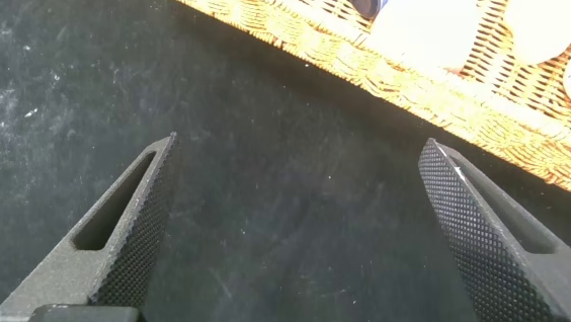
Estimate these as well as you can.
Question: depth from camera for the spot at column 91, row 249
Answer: ~3.1 inches

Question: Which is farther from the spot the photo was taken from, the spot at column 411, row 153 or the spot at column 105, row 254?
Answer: the spot at column 411, row 153

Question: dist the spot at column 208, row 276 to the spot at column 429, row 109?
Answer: ~7.9 inches

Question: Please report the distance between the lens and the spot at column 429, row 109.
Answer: ~9.3 inches

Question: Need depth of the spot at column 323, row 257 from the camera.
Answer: ~9.5 inches

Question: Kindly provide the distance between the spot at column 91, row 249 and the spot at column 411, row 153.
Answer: ~8.9 inches

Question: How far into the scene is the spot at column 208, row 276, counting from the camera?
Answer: ~9.5 inches

